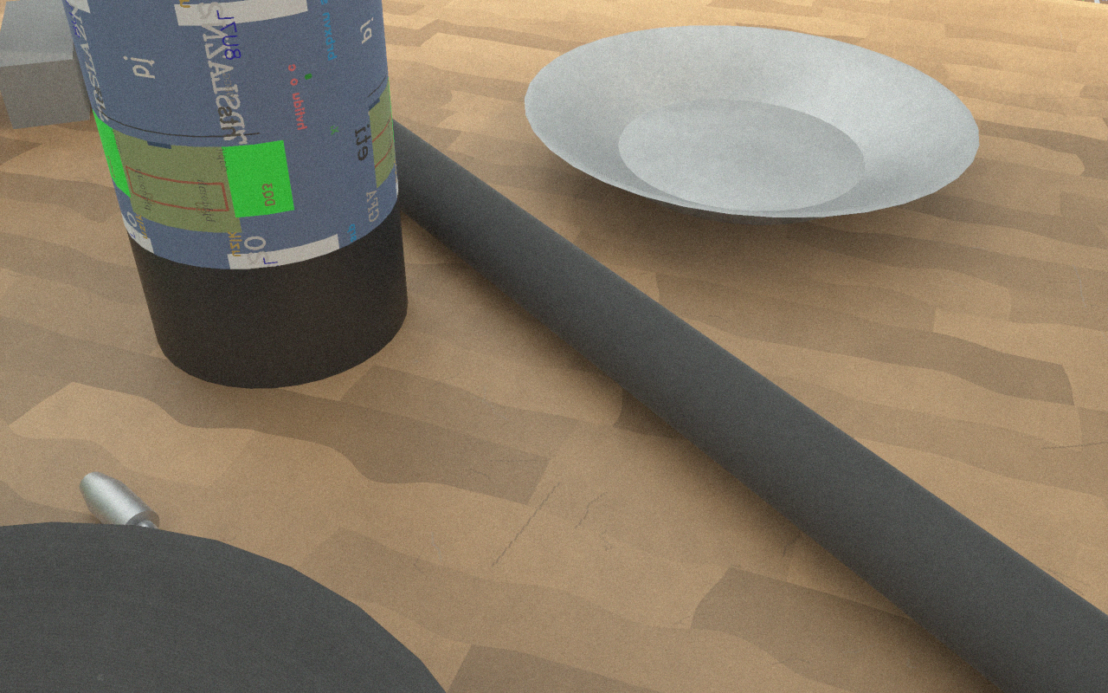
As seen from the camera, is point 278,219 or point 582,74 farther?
point 582,74

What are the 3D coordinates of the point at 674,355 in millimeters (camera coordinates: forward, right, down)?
(261, 31, 2)

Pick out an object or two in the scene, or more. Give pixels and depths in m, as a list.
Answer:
- plug (115, 501): 0.237 m
- plate (751, 123): 0.417 m

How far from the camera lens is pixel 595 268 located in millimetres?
290

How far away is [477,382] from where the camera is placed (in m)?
0.289

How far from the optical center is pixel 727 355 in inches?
10.26

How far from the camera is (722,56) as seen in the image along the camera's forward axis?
0.446 m

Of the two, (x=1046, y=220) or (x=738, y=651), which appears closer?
(x=738, y=651)

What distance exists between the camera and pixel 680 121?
1.370 feet

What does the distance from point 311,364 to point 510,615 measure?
9.9 centimetres

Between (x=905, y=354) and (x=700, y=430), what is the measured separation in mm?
86

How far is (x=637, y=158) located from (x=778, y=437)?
7.11 inches

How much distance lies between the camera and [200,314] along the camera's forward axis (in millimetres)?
272

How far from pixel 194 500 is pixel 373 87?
113 millimetres

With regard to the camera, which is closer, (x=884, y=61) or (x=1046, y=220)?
(x=1046, y=220)

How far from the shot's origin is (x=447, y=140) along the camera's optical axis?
410mm

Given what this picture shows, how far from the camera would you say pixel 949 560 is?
208 millimetres

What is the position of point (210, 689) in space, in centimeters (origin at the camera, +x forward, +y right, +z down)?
(19.6, -6.6, 6.6)
